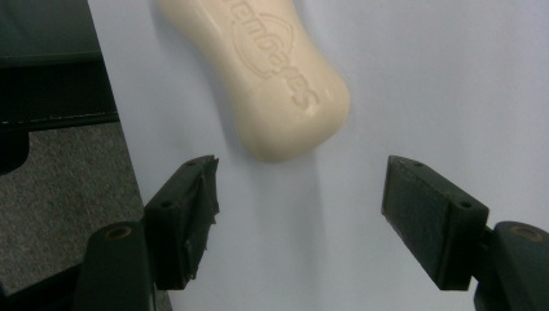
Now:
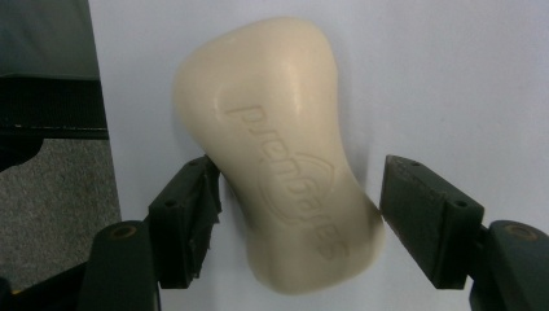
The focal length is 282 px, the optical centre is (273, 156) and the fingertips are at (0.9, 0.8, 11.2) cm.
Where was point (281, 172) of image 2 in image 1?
[250, 32]
